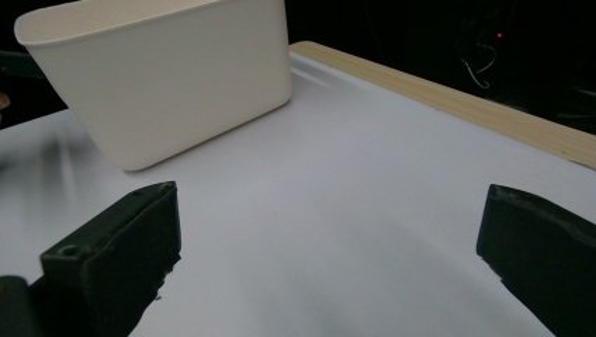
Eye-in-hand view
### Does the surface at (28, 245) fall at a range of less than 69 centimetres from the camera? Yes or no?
yes

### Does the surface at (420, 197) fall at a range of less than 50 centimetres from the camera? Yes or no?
yes

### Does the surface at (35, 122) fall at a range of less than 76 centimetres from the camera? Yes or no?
yes

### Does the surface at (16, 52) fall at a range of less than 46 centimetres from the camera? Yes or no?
yes

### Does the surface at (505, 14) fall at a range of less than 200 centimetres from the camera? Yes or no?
yes

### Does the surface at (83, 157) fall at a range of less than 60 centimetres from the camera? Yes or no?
yes

